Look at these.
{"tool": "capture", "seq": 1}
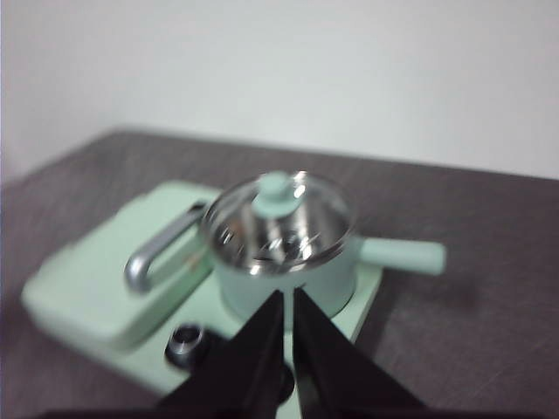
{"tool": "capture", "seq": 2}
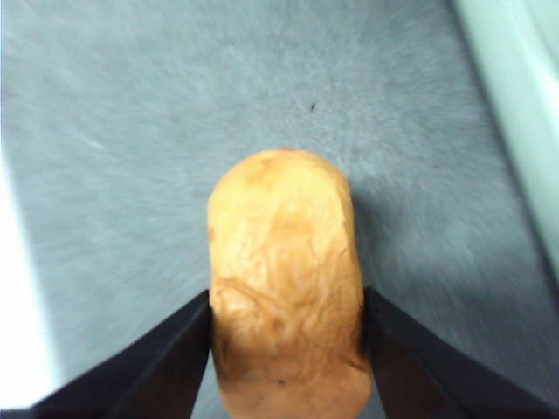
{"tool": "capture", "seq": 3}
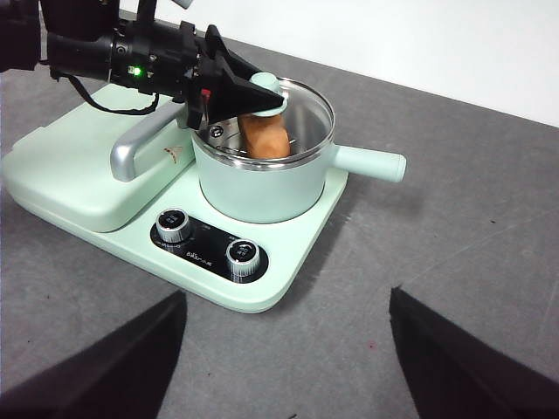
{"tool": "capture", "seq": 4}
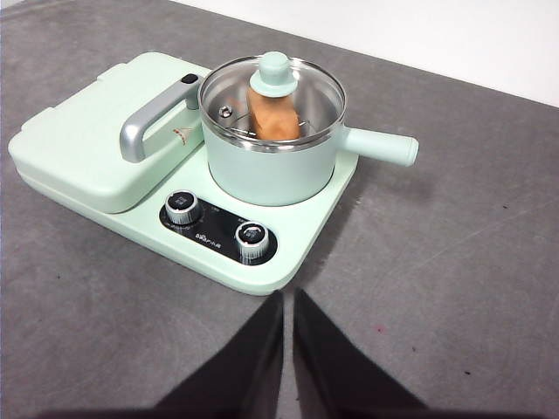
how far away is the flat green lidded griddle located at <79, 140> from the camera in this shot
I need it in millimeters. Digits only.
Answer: 438
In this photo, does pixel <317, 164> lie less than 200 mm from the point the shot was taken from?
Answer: no
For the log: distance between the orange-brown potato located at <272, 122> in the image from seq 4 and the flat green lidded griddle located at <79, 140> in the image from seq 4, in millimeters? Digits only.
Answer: 216
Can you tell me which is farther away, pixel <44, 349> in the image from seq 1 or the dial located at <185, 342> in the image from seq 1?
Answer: pixel <44, 349> in the image from seq 1
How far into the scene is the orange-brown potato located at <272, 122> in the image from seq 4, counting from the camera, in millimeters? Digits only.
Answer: 415
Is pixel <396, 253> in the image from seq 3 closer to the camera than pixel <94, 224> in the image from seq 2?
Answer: no
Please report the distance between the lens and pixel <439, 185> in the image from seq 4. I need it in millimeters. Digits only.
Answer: 543
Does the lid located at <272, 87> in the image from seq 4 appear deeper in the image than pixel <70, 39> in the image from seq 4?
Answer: no
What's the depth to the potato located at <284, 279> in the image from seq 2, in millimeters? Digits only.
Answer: 105
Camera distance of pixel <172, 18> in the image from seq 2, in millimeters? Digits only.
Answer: 183
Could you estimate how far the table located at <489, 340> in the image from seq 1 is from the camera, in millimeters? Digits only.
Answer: 418
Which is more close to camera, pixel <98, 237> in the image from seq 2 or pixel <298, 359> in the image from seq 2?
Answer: pixel <298, 359> in the image from seq 2
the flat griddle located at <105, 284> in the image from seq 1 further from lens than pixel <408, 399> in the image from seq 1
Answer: yes
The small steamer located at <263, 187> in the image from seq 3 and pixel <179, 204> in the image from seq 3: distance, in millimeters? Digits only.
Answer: 114
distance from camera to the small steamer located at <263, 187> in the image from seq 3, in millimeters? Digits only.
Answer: 394
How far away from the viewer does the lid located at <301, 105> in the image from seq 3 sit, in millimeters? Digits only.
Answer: 455
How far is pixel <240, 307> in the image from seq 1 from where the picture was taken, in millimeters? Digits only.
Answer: 388
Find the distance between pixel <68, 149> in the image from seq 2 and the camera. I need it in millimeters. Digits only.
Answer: 177
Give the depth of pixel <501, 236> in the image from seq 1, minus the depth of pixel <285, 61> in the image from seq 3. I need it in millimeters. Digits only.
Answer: -250
